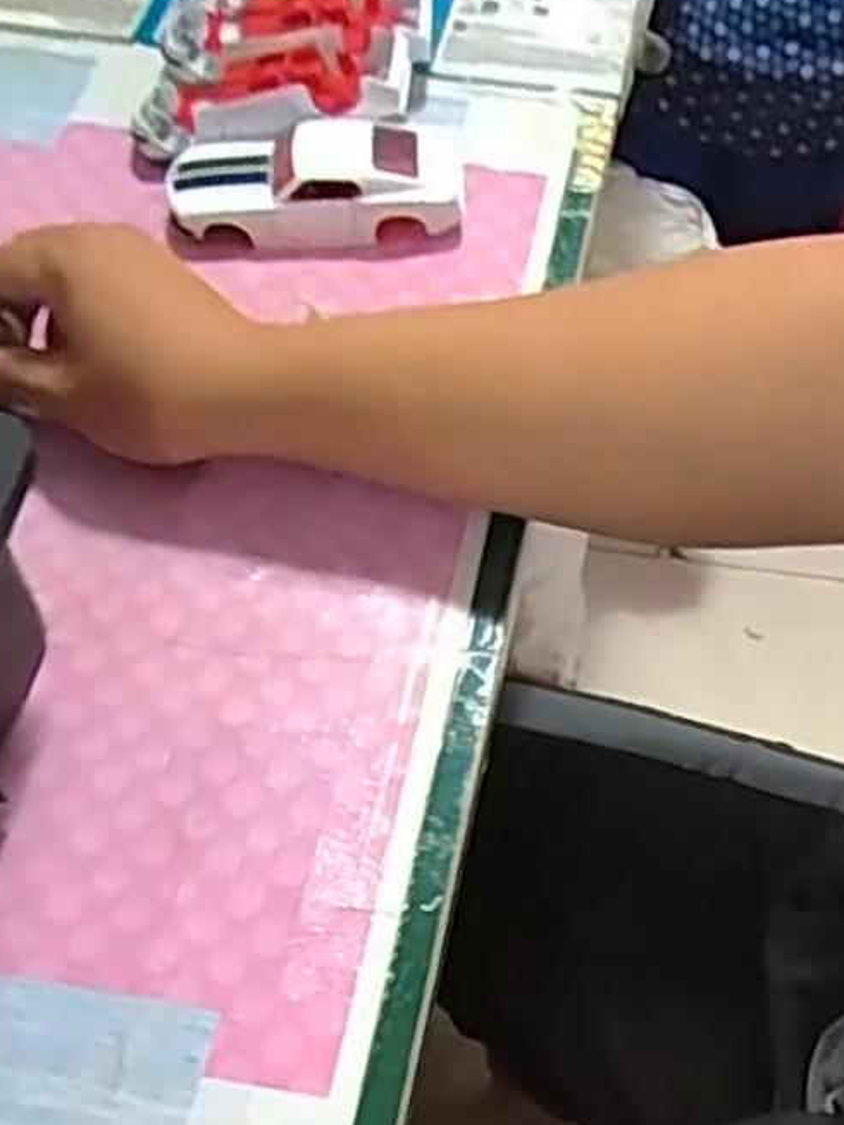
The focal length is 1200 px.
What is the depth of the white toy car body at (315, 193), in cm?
53.6
